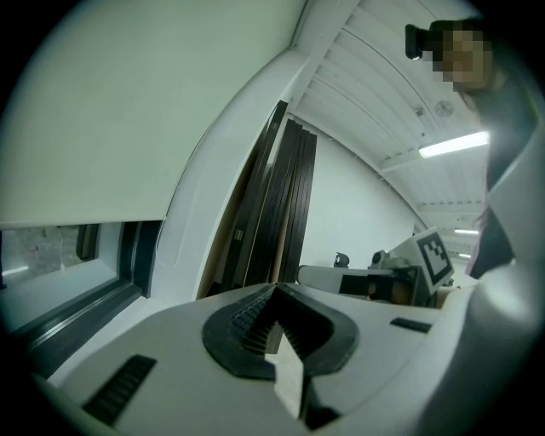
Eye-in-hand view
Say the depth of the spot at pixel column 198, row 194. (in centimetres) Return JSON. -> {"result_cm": 55.1}
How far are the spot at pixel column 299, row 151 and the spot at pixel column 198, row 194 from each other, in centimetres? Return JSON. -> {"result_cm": 68.8}
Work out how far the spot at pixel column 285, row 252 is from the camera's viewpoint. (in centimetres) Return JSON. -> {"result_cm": 80.0}
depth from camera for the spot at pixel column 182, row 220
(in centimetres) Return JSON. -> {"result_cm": 53.9}
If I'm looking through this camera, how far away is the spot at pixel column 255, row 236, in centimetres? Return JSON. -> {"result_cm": 76.2}
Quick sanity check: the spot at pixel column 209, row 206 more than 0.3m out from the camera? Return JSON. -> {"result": true}
